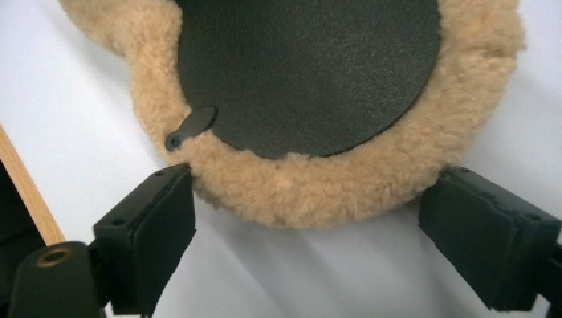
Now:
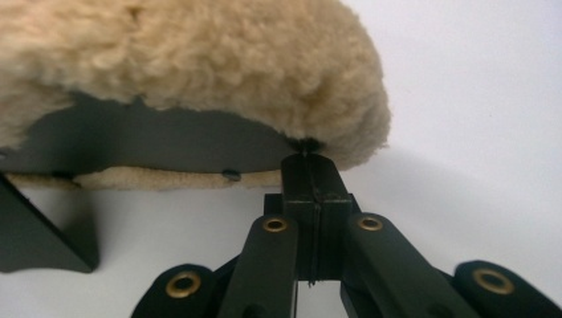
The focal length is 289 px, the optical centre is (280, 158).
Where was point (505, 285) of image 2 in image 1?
on the gripper
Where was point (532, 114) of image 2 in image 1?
out of view
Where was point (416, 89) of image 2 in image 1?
out of view
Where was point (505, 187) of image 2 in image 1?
out of view
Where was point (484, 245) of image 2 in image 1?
out of view
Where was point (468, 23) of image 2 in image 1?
out of view
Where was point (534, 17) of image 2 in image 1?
out of view
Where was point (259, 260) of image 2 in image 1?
on the gripper
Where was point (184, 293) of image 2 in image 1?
on the gripper
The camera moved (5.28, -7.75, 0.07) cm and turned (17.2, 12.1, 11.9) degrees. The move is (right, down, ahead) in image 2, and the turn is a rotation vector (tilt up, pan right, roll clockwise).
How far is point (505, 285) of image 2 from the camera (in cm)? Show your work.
Match in image 1: it moves with the camera, so can't triangulate
Depth by eye ≈ 5.4 cm
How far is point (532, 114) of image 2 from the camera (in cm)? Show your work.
Match in image 1: out of view, so can't triangulate
Depth by eye ≈ 18.7 cm
